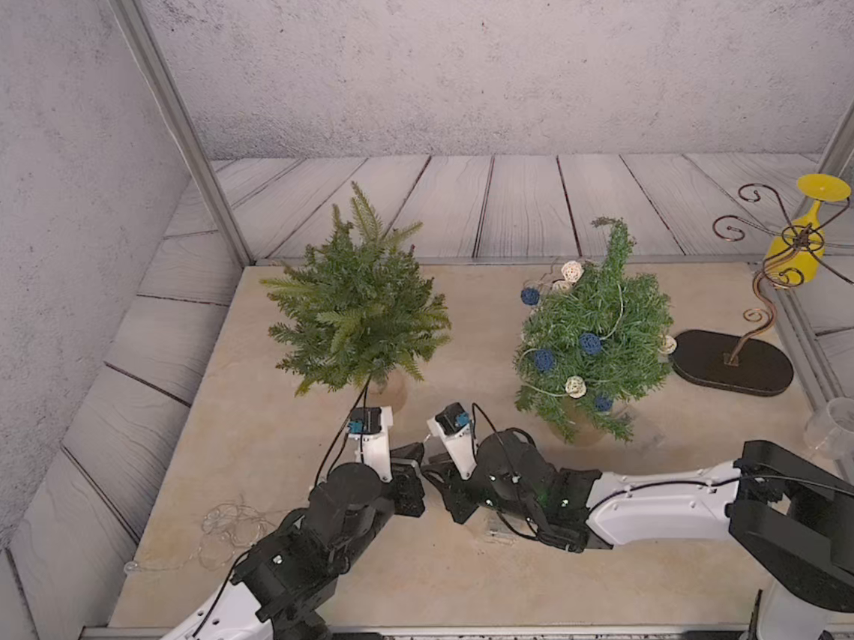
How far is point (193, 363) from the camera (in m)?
1.06
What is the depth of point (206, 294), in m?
1.12
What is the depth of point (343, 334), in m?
0.74
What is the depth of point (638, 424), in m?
0.98
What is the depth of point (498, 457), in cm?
64.5
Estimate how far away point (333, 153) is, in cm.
108.0
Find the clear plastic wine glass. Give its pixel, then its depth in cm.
(846, 421), 78.1 cm
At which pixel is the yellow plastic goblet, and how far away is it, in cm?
(795, 255), 83.9 cm
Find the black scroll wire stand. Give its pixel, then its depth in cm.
(802, 247), 82.3 cm
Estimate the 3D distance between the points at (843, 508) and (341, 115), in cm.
93.0
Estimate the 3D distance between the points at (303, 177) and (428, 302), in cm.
41.1
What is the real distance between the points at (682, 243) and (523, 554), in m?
0.76
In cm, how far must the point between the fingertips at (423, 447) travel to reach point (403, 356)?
13.0
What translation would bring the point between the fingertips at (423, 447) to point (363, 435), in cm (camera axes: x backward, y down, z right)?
11.8, -4.4, -5.9
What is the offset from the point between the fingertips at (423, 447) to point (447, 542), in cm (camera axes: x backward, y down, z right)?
-6.3, 16.1, 2.9
